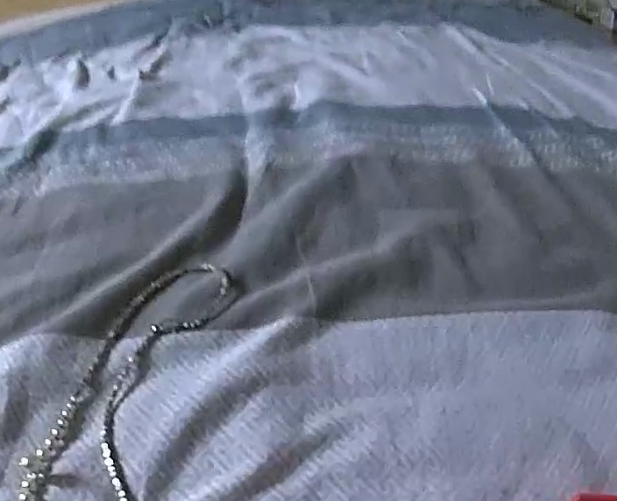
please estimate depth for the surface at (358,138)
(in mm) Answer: 396 mm
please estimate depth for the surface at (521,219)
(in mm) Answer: 315 mm
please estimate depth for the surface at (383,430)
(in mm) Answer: 200 mm
